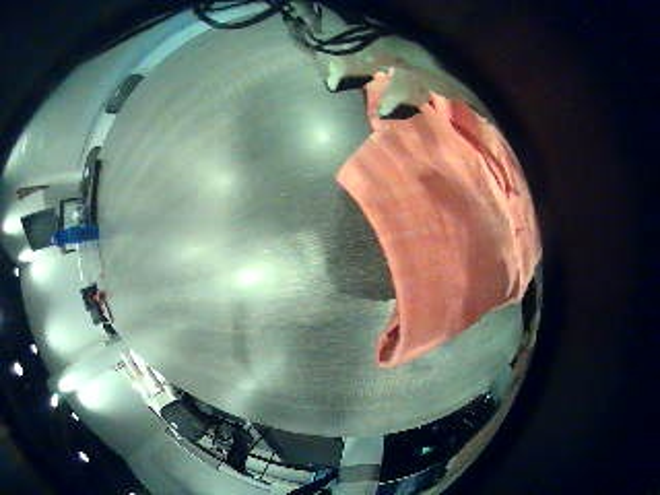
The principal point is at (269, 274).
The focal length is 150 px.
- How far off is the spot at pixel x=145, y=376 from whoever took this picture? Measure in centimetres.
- Its depth is about 155.4 centimetres.
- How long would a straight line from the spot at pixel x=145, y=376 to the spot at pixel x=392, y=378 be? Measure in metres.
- About 2.732 metres, straight-line.
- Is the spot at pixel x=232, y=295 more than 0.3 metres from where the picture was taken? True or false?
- False.
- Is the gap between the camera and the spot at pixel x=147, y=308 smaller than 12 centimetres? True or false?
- False.
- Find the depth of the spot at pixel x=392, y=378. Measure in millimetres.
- About 114 millimetres.
